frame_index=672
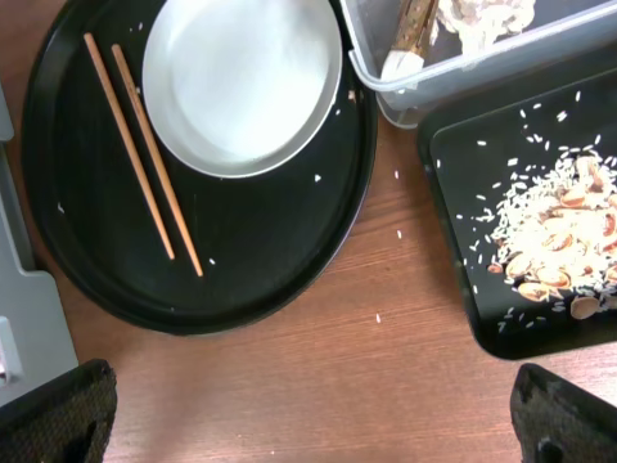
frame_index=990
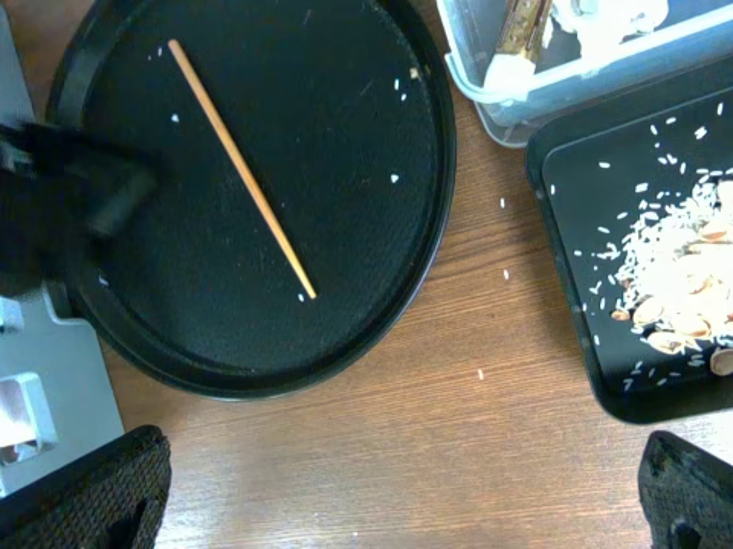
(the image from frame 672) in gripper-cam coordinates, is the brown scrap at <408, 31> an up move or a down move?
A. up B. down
A. up
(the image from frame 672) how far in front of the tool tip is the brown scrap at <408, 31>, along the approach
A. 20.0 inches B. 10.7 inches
B. 10.7 inches
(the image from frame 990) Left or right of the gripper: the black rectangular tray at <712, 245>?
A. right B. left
A. right
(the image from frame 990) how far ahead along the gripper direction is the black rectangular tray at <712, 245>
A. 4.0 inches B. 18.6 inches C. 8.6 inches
C. 8.6 inches
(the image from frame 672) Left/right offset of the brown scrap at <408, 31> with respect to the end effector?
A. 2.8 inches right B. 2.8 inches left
A. 2.8 inches right
